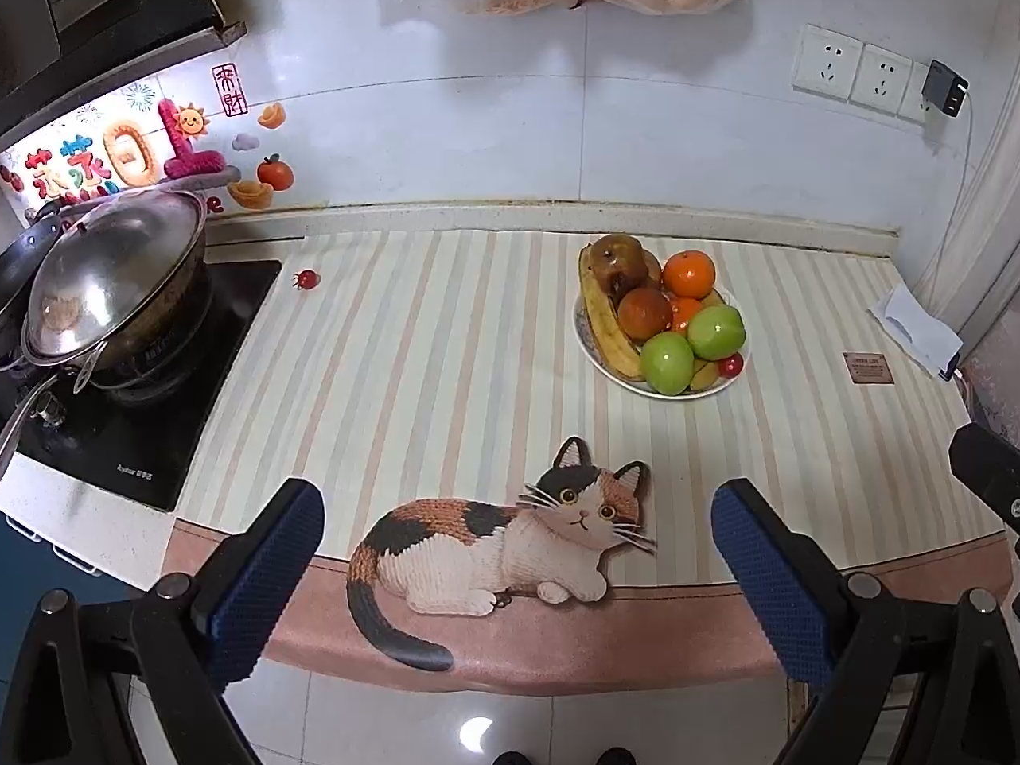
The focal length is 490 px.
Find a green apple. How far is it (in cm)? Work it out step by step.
Pixel: (717, 334)
Endpoints: (707, 307), (723, 357)
Apparent size = √((723 - 707)² + (357 - 307)²) = 52 px
Physical size ≈ 5.1 cm
Distance from the camera = focal length × physical size / apparent size = 490 × 5.1 / 52 = 48.1 cm
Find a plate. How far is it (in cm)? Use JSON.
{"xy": [641, 388], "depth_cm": 48.3}
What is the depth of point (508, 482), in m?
0.45
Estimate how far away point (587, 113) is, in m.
0.55
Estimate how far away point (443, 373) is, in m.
0.54
